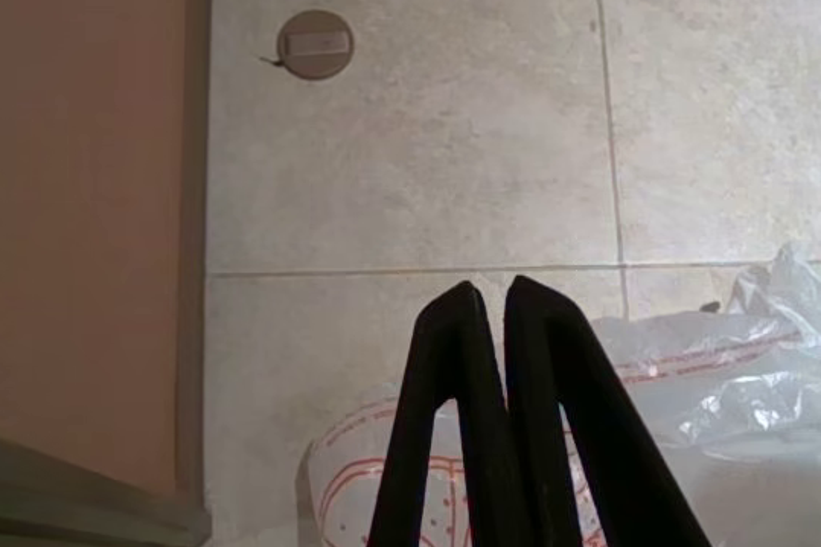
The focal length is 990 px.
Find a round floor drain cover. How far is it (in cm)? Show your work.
Pixel: (316, 38)
Endpoints: (277, 44), (352, 44)
Apparent size = 352 - 277 = 75 px
True size: about 5.6 cm
Depth = focal length * true size / apparent size = 990 * 5.6 / 75 = 73.9 cm
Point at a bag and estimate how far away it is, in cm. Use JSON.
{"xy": [748, 378], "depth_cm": 57.4}
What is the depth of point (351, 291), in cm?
69.6
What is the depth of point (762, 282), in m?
0.60
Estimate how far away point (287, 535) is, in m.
0.65
